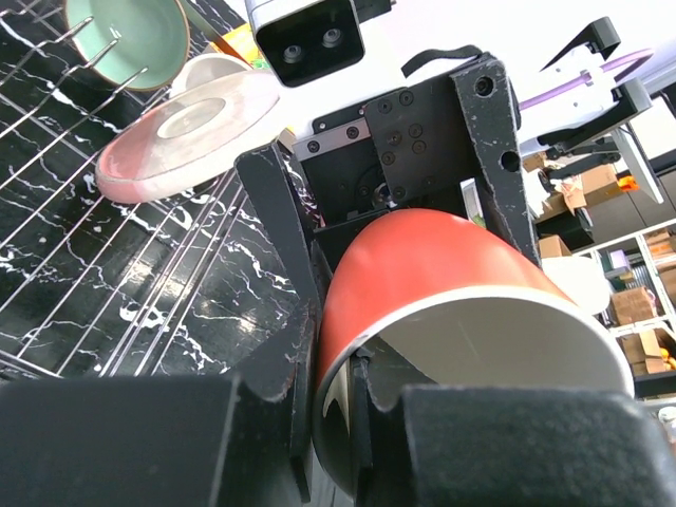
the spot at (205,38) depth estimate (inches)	24.7
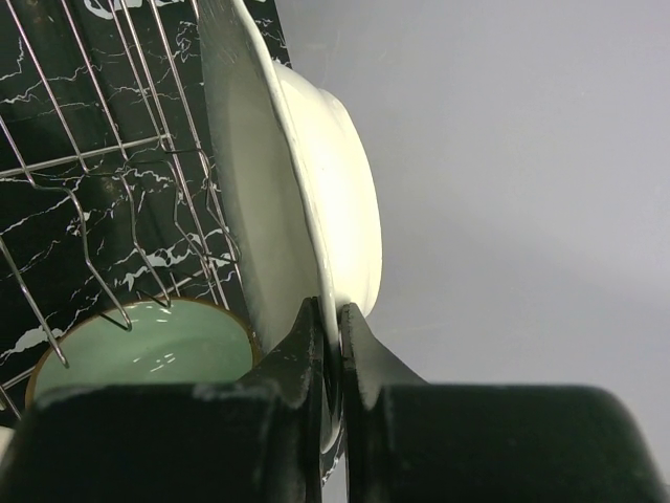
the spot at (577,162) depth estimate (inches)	14.6
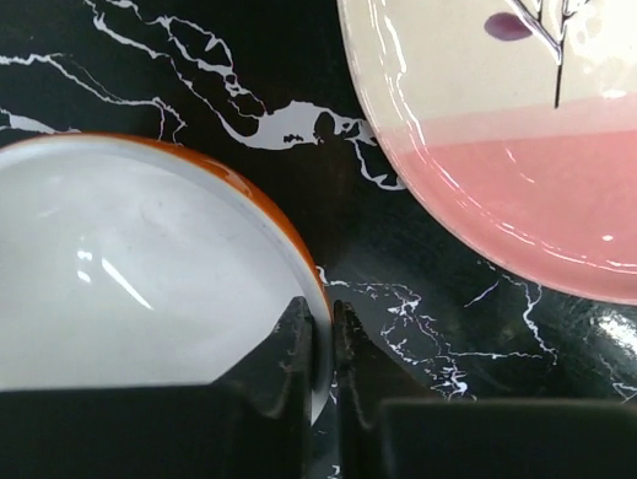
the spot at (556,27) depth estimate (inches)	5.2
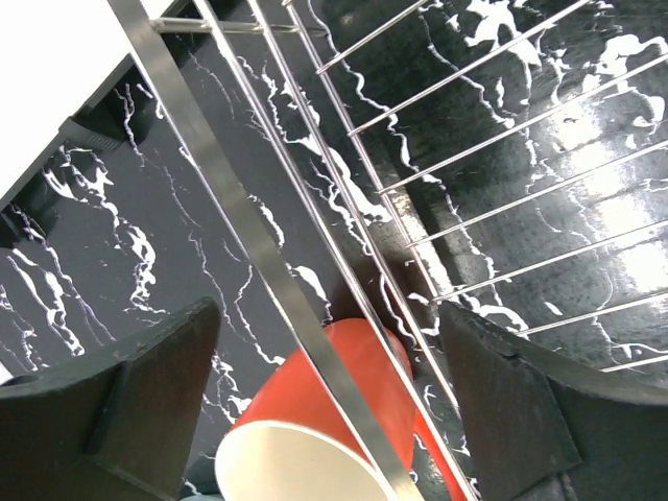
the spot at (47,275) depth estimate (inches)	12.7
